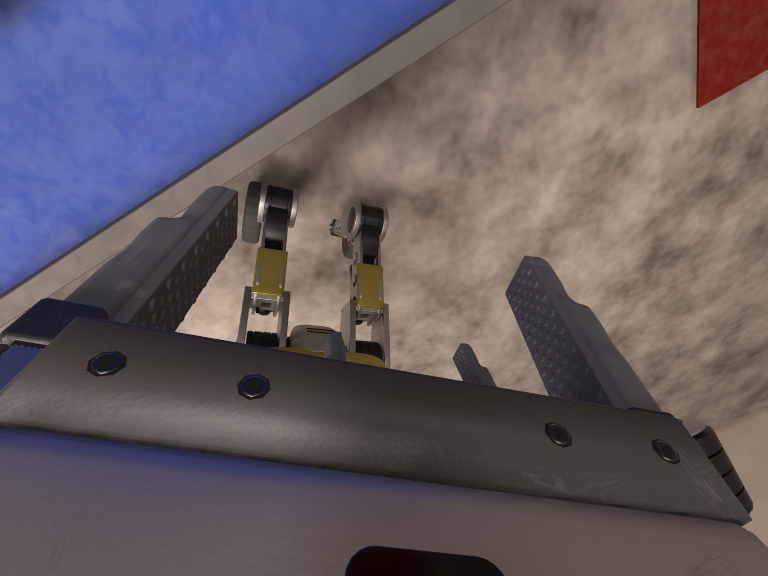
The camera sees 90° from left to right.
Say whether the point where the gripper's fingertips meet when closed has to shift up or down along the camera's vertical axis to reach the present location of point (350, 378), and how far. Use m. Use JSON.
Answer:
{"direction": "down", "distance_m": 0.032}

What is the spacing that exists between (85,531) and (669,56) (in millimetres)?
1935

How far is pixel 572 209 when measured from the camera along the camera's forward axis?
5.585 ft

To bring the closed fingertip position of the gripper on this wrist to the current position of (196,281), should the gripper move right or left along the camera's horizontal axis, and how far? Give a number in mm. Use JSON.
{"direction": "left", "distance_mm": 55}

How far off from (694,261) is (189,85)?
2466 mm

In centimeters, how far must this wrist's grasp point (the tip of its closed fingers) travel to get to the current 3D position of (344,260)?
148.4

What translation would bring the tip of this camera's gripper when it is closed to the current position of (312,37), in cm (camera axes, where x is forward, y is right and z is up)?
(27.8, -7.9, 26.2)

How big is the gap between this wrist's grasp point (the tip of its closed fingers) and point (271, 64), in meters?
0.391

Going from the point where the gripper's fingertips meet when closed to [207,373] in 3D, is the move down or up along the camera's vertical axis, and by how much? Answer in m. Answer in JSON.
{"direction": "down", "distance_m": 0.029}

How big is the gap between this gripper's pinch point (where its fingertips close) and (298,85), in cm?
38.8

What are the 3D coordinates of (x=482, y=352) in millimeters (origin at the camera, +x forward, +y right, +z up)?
(2130, 543, -356)

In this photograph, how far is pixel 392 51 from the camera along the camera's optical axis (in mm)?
426

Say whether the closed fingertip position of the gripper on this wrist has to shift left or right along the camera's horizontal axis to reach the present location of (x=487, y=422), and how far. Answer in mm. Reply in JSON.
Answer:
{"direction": "right", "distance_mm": 17}

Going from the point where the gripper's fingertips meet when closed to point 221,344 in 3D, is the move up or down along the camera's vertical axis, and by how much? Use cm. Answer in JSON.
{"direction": "down", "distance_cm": 2.6}

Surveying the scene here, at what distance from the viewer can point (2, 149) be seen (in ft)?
1.420

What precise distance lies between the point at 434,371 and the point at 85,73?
6.425ft

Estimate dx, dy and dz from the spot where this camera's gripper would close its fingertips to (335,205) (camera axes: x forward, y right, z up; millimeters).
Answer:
(1325, -185, 299)

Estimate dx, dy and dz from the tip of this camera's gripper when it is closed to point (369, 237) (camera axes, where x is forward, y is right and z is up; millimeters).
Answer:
(849, -37, 114)

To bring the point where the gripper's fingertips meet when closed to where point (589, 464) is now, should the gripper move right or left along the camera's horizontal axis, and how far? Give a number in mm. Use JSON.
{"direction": "right", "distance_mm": 33}

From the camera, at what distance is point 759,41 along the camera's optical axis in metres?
1.423
